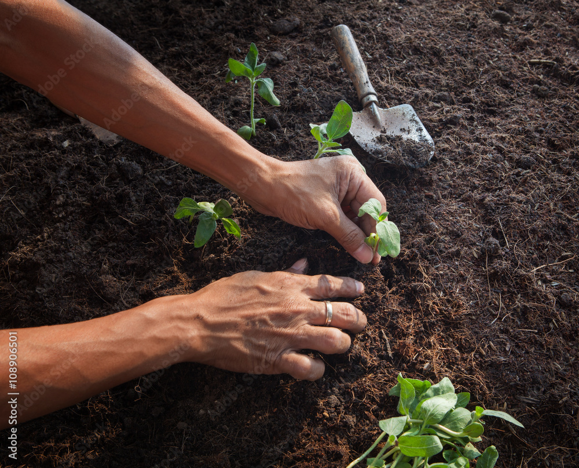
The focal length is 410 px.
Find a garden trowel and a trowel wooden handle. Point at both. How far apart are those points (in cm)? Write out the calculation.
Garden trowel: pixel (380, 123), depth ≈ 43.8 cm
Trowel wooden handle: pixel (354, 64), depth ≈ 45.1 cm
Difference in the image plane ≈ 7.2 cm
Depth difference = 45.1 - 43.8 = 1.3 cm
Straight-line distance = sqrt(difference in the image plane^2 + depth difference^2) = sqrt(7.2^2 + 1.3^2) = 7.3 cm
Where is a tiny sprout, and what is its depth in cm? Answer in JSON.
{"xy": [254, 80], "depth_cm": 40.8}
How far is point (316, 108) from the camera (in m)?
0.459
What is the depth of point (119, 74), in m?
0.318
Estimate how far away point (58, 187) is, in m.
0.404
